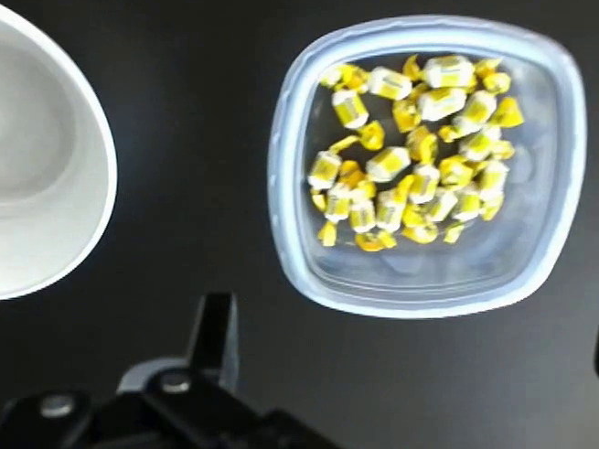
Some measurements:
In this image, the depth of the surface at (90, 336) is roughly 18.1 inches.
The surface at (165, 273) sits 17.6 inches from the camera.
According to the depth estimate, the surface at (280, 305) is 18.2 inches from the camera.
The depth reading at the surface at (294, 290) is 18.0 inches.
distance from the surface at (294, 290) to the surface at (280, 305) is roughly 0.6 inches
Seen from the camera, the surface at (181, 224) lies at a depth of 17.1 inches.
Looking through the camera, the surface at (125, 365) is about 18.5 inches away.
